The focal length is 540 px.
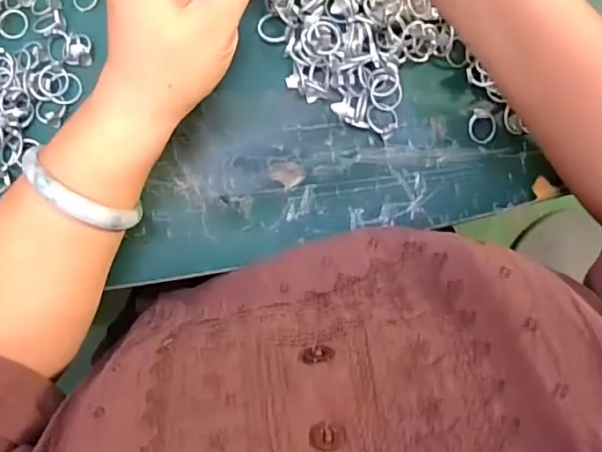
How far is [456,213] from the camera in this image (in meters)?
0.322

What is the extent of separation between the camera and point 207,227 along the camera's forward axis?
0.307 metres

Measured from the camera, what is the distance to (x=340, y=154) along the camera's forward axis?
31.2cm

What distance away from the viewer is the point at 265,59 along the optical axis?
306 mm

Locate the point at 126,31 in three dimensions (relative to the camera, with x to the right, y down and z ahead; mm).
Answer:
(-73, -83, 211)

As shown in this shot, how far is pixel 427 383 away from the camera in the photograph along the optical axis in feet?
0.688

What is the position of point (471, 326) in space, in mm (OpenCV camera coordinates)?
(76, 45, 228)

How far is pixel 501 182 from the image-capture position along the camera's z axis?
0.324m

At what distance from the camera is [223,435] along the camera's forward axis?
0.643 feet

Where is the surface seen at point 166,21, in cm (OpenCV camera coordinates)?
(-5.4, -8.4, 20.7)

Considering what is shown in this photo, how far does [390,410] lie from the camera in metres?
0.206

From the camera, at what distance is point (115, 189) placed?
0.807ft
